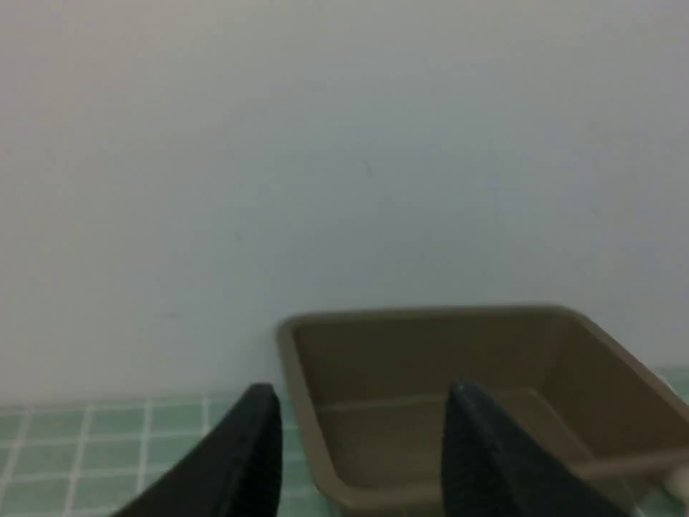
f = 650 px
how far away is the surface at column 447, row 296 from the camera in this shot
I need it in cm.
Roughly 60.3cm.
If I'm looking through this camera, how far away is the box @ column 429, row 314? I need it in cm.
Roughly 58.1cm.
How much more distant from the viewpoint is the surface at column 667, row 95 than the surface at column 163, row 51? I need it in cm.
Roughly 8.1cm.
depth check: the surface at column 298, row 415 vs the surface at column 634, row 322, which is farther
The surface at column 634, row 322.
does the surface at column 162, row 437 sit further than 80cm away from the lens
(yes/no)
No.
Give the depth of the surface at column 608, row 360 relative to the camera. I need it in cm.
Roughly 57.7cm.
